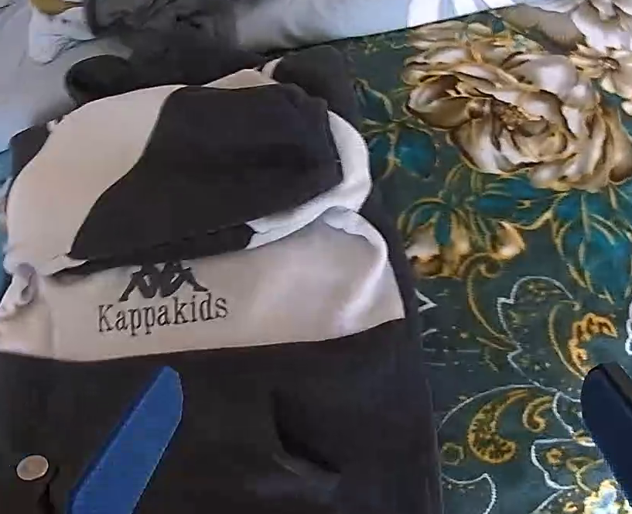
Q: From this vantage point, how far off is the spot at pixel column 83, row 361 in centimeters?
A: 37.1
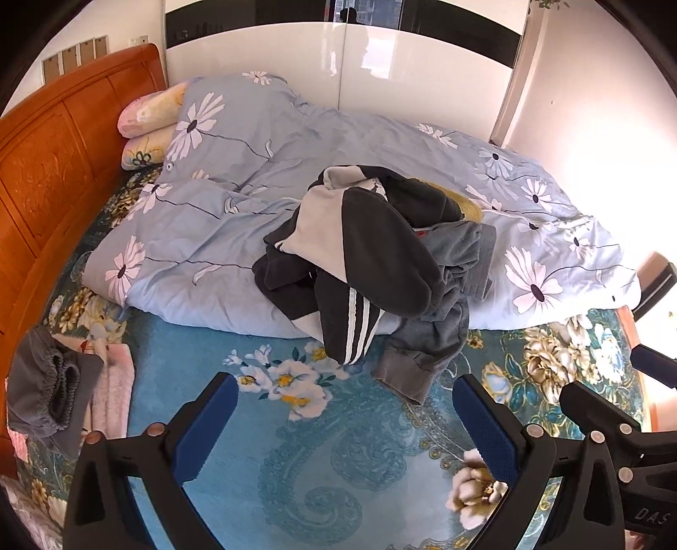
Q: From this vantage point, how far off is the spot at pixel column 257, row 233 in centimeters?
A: 45.7
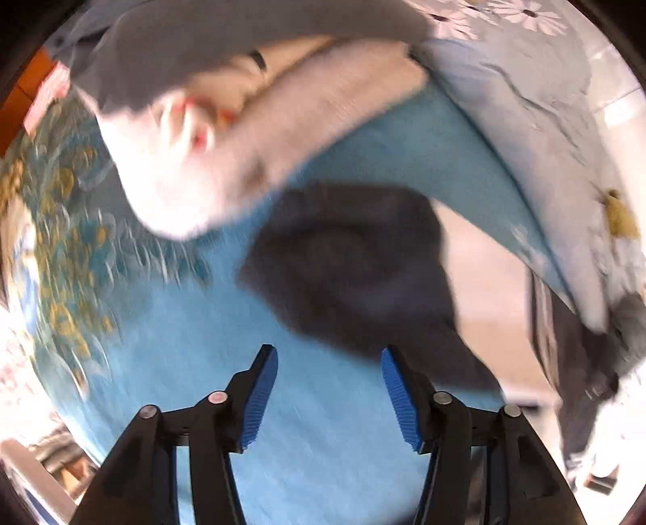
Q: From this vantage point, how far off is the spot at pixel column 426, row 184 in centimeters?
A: 19.7
